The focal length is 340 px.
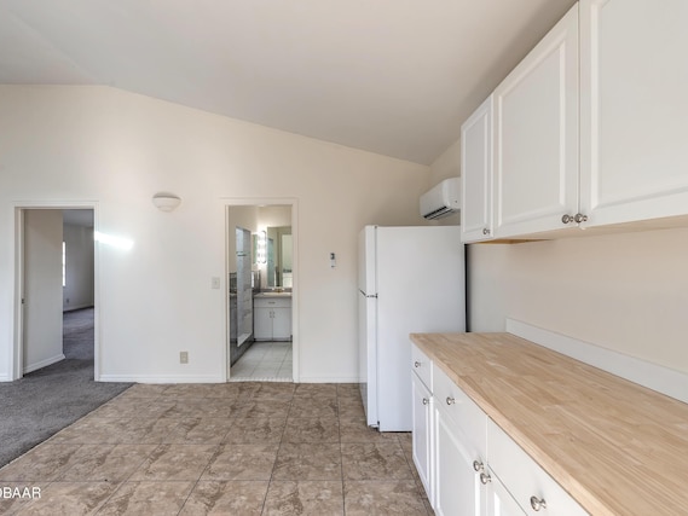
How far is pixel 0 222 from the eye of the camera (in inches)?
139

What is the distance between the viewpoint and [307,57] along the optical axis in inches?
86.1

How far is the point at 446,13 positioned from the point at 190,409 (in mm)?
3348

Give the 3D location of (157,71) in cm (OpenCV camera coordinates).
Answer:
(-161, -161, 290)

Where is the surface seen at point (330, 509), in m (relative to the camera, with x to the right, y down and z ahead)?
(-0.07, 1.32, 1.79)

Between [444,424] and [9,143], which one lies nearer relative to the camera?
[444,424]

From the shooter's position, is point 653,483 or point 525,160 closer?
point 653,483

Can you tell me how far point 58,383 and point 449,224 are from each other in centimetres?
431

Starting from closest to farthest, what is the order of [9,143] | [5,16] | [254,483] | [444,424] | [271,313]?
[444,424]
[254,483]
[5,16]
[9,143]
[271,313]

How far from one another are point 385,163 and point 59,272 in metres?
4.37

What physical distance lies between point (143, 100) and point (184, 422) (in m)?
3.21

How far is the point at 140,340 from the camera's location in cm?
357

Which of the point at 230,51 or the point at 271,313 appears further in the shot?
the point at 271,313

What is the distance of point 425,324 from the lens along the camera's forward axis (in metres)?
2.57

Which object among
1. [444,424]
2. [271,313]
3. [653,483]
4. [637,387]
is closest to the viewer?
[653,483]

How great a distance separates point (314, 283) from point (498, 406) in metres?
2.72

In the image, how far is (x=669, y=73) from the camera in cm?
78

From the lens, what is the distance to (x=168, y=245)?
3.59m

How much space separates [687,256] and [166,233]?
387 centimetres

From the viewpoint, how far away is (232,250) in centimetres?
408

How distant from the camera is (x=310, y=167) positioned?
364 centimetres

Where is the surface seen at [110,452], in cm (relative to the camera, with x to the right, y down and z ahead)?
(-160, 133, 228)

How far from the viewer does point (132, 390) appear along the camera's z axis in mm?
3354
